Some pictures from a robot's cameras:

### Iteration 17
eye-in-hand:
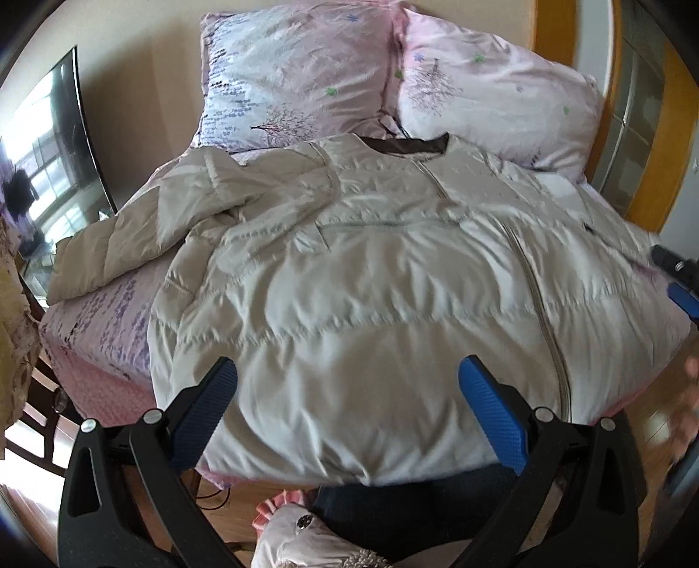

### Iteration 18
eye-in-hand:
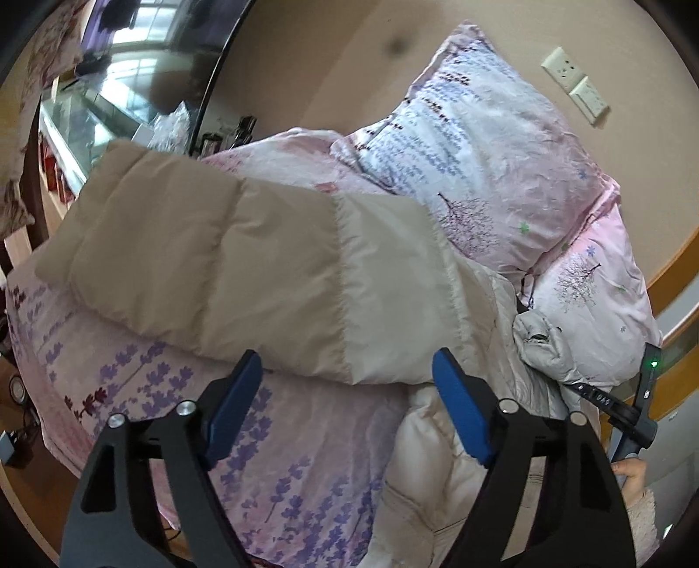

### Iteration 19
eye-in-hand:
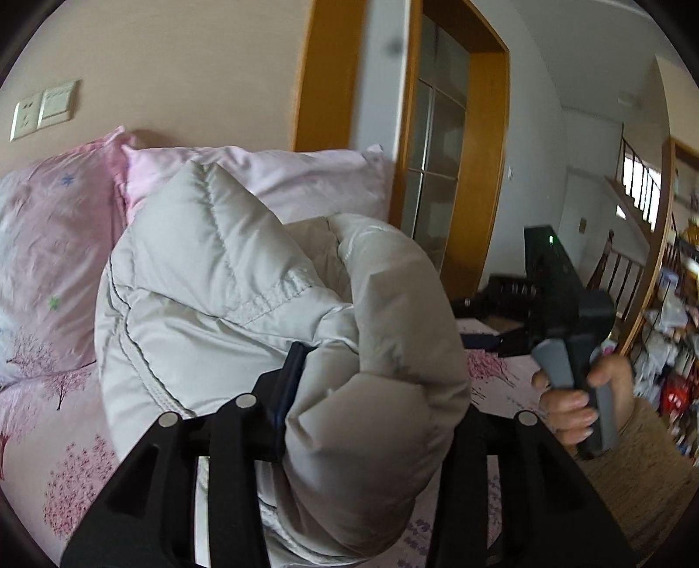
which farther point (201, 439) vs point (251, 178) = Point (251, 178).
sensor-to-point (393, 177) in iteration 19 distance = 78 centimeters.
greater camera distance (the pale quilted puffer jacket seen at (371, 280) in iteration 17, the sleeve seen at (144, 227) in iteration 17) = The sleeve.
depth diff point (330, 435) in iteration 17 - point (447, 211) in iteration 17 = -12 centimeters.
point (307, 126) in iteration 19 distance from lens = 54 centimeters.
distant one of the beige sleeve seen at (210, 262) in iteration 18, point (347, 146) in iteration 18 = Point (347, 146) in iteration 18.
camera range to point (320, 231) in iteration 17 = 21 centimeters.
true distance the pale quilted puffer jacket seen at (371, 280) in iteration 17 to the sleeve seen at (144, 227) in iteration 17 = 30 centimeters.
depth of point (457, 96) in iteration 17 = 43 centimeters.
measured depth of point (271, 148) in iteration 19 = 52 centimeters.
